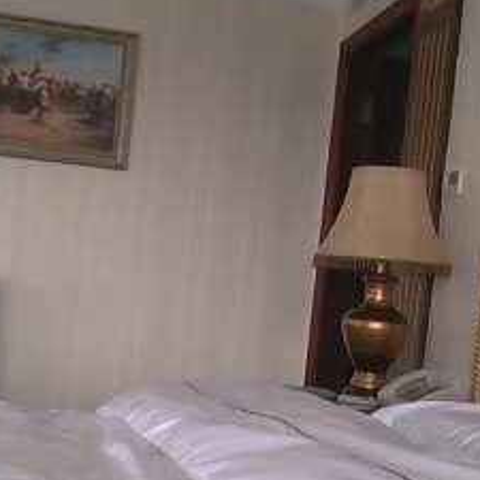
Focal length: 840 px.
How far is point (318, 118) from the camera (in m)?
3.922
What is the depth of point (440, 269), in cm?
260.7
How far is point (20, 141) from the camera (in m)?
3.650
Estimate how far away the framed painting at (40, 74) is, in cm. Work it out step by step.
True size ≈ 59.5 cm
Edge pixels: (31, 156), (47, 21)
Apparent size = √((47 − 31)² + (156 − 21)²) = 136 px
Distance from the camera = focal length × true size ÷ apparent size = 840 × 59.5 ÷ 136 = 367.5 cm
